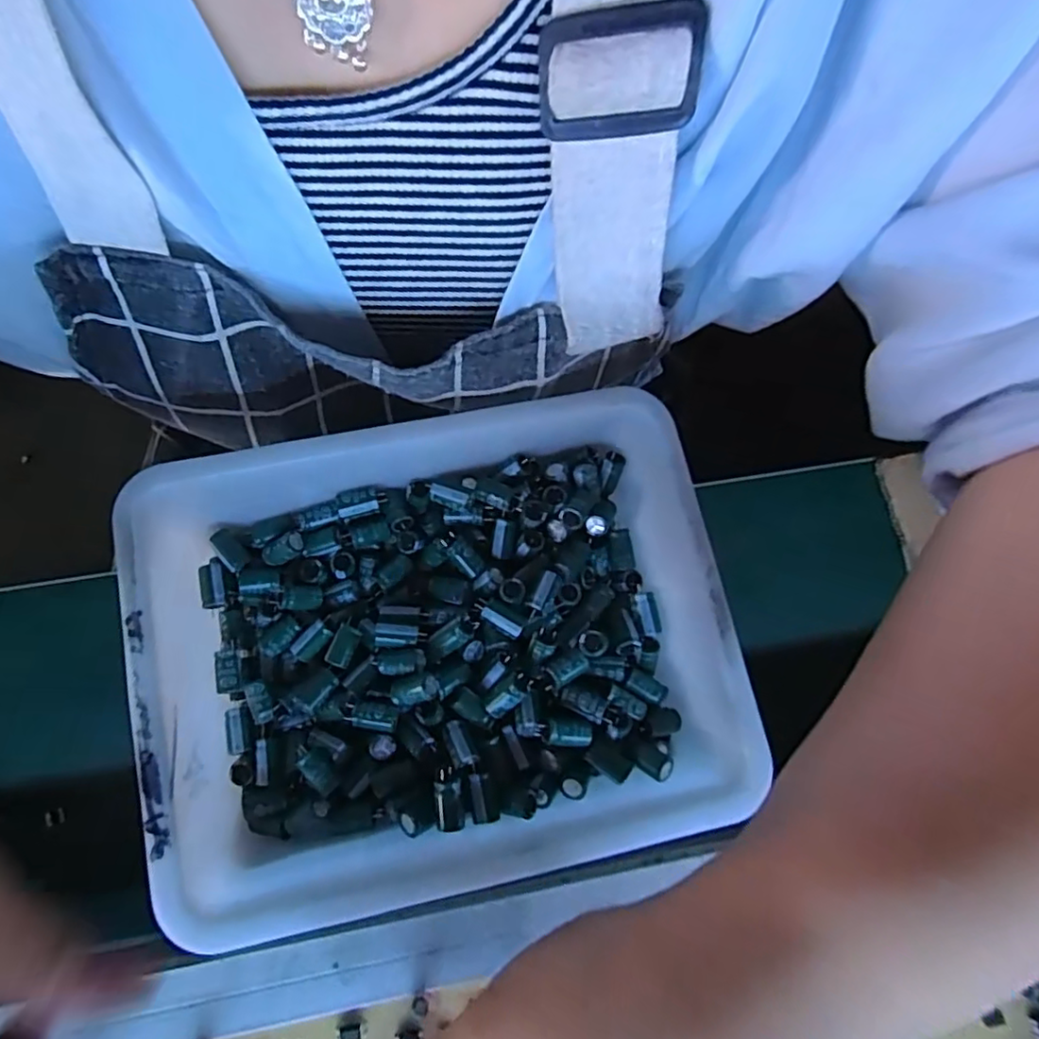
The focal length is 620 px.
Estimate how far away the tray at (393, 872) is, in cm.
23.3
